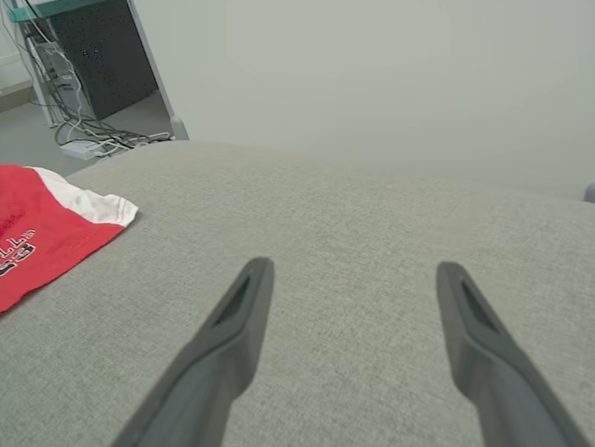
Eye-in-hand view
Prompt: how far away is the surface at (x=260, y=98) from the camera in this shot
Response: 87.7 cm

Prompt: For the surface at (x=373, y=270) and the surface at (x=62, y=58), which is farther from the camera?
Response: The surface at (x=62, y=58)

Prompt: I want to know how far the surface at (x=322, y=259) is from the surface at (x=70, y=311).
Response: 17.5 cm

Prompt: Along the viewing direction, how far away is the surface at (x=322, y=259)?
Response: 28.6 cm

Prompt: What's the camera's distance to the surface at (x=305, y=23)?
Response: 71.3 cm

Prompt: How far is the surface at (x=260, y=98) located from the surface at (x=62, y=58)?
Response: 151.4 cm

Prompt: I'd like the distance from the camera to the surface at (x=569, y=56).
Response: 47.5 cm

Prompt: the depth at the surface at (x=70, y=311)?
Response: 30.0 cm

